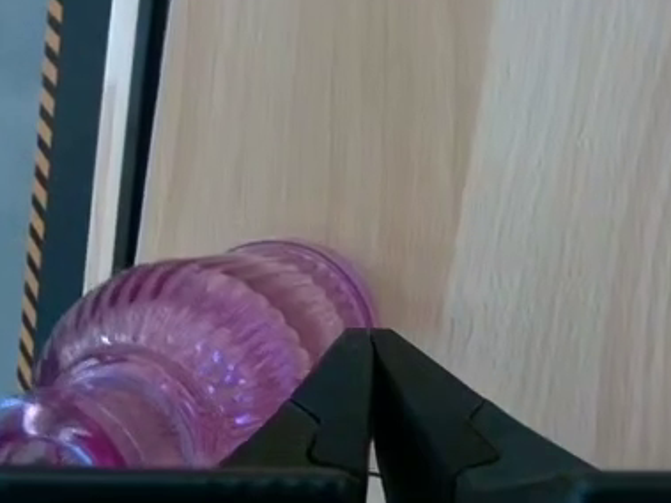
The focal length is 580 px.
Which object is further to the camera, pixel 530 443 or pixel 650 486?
pixel 530 443

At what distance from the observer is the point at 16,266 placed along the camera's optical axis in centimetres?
122.2

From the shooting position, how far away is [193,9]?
0.643 feet

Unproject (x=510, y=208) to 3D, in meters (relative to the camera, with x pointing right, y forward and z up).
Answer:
(0.055, 0.182, 0.014)

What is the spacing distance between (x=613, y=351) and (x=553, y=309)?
0.022 m

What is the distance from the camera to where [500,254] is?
0.184 meters

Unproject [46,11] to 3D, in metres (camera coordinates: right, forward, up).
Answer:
(-0.610, 1.190, 0.506)

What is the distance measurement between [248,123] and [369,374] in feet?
0.433

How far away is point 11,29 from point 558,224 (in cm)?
136.4

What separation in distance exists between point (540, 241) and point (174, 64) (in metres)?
0.137

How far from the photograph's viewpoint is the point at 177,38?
0.198 meters

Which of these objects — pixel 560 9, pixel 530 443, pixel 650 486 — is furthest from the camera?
pixel 560 9

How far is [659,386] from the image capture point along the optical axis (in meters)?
0.177

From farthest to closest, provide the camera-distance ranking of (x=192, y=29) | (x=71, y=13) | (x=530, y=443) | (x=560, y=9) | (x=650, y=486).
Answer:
(x=71, y=13) → (x=192, y=29) → (x=560, y=9) → (x=530, y=443) → (x=650, y=486)

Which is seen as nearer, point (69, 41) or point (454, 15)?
point (454, 15)

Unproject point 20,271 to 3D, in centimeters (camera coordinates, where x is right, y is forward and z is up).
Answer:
(-68.3, 122.1, -4.4)

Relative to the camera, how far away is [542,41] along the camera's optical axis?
17.8 centimetres

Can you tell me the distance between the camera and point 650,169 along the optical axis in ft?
0.572

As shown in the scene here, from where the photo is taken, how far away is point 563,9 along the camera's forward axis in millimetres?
176

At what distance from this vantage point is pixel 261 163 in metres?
0.195

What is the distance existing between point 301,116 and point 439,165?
1.91 inches
